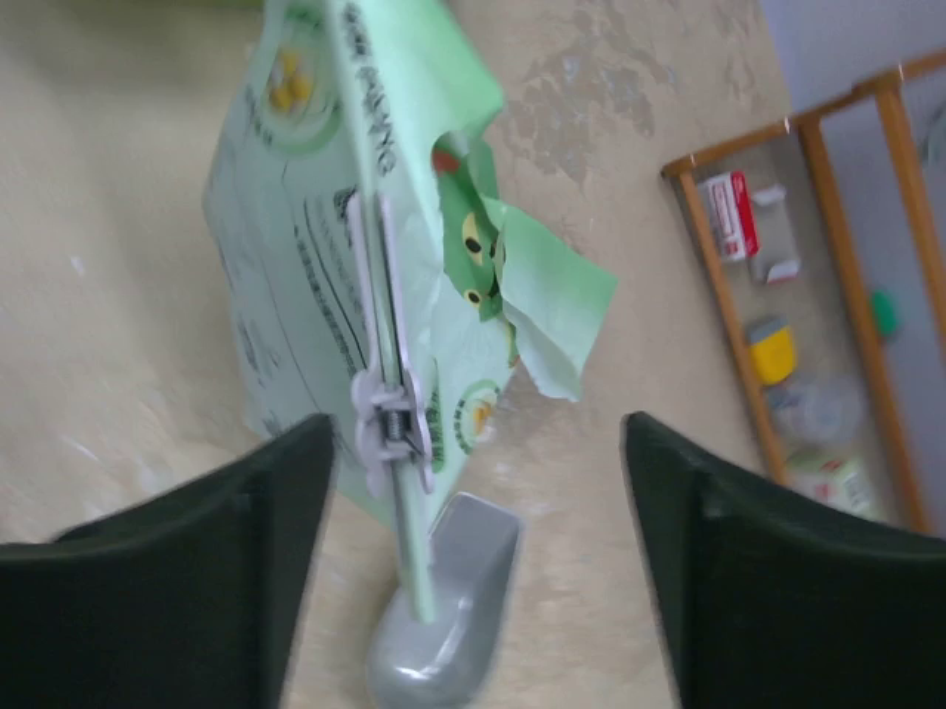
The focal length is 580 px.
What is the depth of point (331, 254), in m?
0.216
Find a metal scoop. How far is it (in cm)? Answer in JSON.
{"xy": [432, 665], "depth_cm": 38.2}
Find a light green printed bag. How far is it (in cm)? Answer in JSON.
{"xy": [370, 99], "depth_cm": 18.9}
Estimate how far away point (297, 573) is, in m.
0.125
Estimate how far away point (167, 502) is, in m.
0.089
